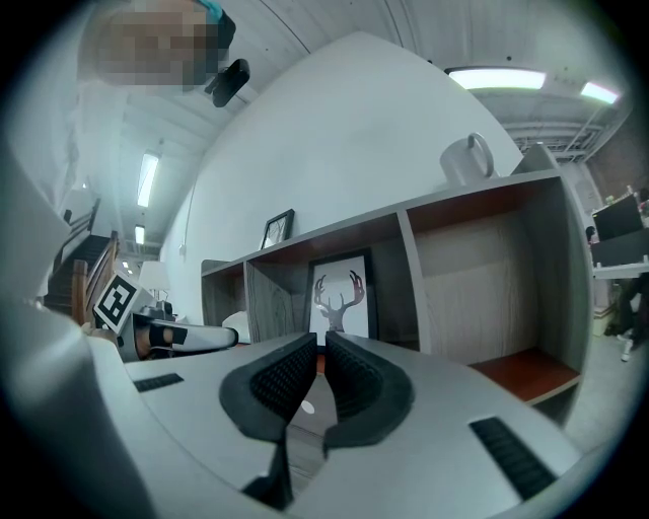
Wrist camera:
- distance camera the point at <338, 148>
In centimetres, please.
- 38.5 centimetres
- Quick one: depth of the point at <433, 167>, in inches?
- 10.1 inches
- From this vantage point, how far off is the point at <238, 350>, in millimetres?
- 69 millimetres
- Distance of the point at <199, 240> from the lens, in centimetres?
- 89.6 centimetres
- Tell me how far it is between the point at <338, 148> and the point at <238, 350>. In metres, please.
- 0.489 metres
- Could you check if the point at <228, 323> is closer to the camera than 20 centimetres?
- no
